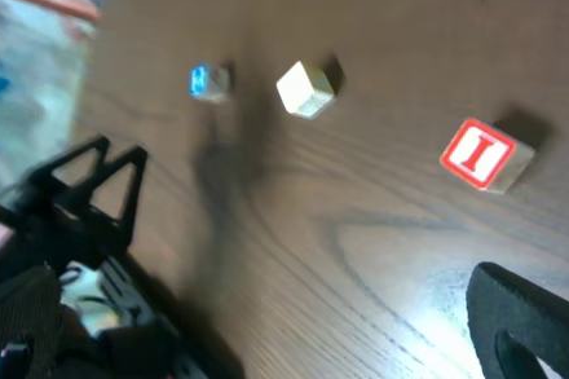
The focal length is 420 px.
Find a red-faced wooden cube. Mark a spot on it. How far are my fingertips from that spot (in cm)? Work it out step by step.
Where the fingertips would meet: at (256, 298), depth ≈ 9.5 cm
Red-faced wooden cube: at (486, 158), depth ≈ 21.9 cm
Ahead = object depth − fingertip depth = 21.9 − 9.5 = 12.4 cm
Right of the fingertips ≈ 12.0 cm
Down from the fingertips ≈ -2.7 cm
Total distance = √(ahead² + right² + down²) = √(12.4² + 12.0² + (-2.7)²) = 17.5 cm
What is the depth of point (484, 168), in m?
0.22
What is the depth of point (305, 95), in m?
0.33
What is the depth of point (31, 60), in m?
1.03
